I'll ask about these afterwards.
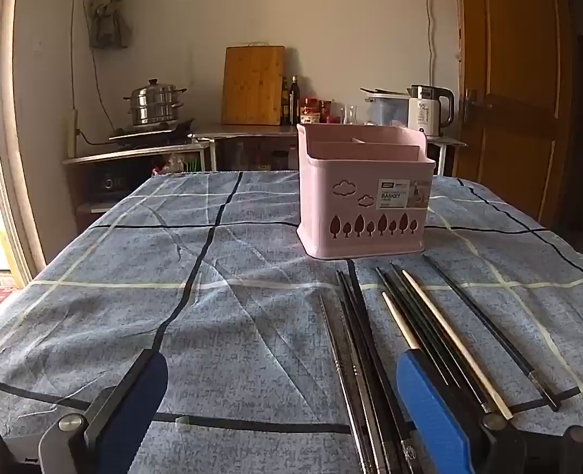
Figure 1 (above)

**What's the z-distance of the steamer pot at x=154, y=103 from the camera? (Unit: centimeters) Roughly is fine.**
Around 138cm.

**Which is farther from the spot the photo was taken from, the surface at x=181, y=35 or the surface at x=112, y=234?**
The surface at x=181, y=35.

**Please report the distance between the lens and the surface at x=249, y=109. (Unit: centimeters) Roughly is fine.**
Around 165cm.

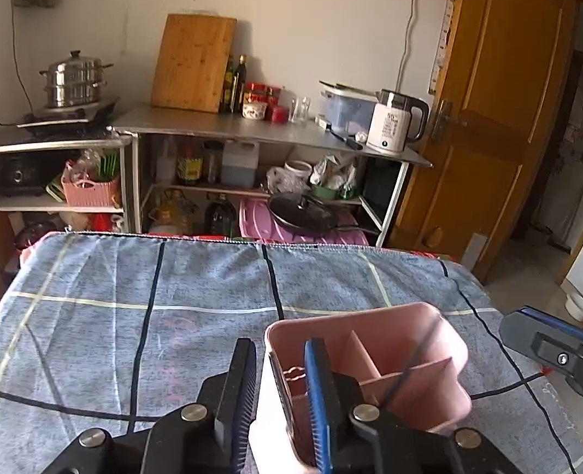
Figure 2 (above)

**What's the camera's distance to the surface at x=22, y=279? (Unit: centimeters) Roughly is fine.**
Around 36cm.

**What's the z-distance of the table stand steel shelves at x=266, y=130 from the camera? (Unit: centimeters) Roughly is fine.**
Around 121cm.

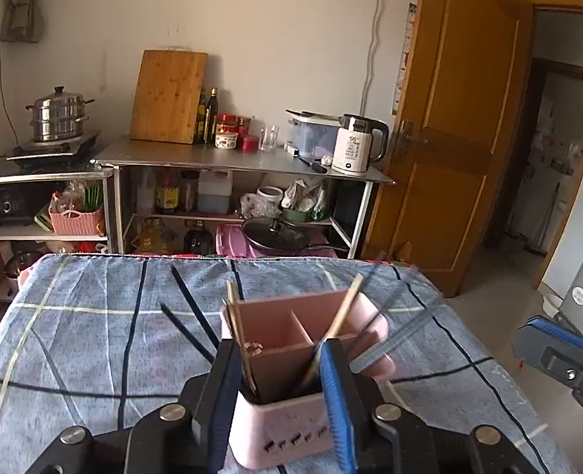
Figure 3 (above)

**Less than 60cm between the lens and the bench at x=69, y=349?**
Yes.

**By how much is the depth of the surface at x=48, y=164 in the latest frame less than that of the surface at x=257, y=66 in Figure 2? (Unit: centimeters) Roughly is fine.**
37cm.

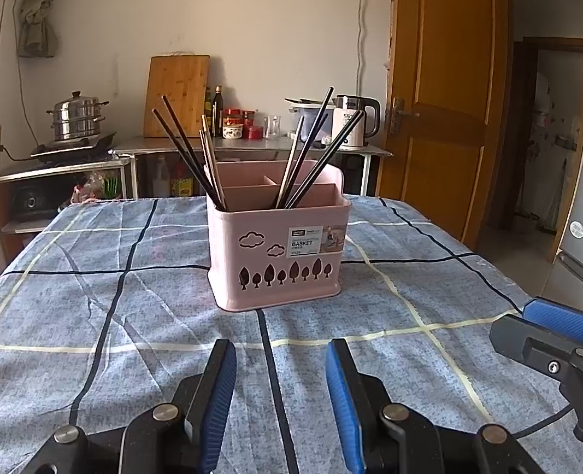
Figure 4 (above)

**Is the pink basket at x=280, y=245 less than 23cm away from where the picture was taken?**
No.

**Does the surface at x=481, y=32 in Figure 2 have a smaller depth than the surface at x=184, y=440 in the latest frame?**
No.

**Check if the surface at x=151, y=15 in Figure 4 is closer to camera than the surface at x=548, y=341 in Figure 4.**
No.

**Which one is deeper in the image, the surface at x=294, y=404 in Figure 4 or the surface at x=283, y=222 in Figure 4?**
The surface at x=283, y=222 in Figure 4.

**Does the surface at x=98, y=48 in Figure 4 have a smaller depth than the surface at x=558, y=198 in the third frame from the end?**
Yes.

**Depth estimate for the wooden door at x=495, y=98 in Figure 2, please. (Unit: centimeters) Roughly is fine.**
Around 123cm.

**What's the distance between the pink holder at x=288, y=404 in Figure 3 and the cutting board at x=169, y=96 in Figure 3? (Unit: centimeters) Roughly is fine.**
Around 148cm.

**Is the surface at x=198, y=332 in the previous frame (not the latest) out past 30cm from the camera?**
Yes.

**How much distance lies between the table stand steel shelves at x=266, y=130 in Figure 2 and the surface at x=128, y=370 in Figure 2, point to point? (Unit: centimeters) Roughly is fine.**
Around 106cm.

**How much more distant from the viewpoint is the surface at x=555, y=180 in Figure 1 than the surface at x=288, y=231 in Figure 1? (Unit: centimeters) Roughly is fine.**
Around 104cm.

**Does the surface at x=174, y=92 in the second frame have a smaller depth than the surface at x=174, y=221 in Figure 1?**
No.

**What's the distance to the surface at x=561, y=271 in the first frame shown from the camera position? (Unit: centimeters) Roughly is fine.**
Around 33cm.

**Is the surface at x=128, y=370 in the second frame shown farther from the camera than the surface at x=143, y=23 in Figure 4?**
No.

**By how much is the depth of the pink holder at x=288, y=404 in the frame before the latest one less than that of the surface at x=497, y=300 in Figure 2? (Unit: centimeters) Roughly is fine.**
157cm.

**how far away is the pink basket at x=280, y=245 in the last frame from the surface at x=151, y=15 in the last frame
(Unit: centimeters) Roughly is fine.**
Around 171cm.

